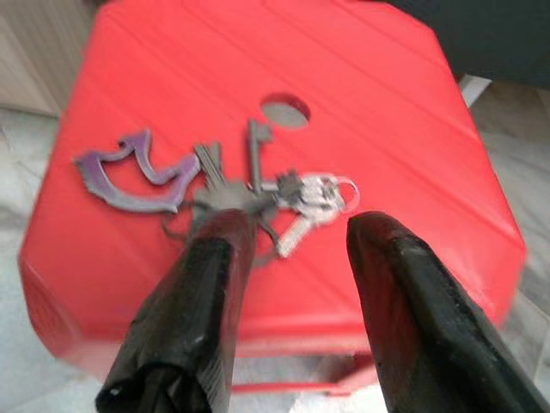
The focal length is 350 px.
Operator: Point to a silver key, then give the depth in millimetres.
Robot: (x=314, y=193), 180 mm
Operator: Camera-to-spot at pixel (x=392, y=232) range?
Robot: Close to 78 mm.
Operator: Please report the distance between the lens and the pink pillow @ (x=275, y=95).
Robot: I can't tell, because I don't see any pink pillow.
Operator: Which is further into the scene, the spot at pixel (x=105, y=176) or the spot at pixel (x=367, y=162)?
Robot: It's the spot at pixel (x=367, y=162).
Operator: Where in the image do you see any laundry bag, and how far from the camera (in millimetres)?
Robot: I can't see the laundry bag here.
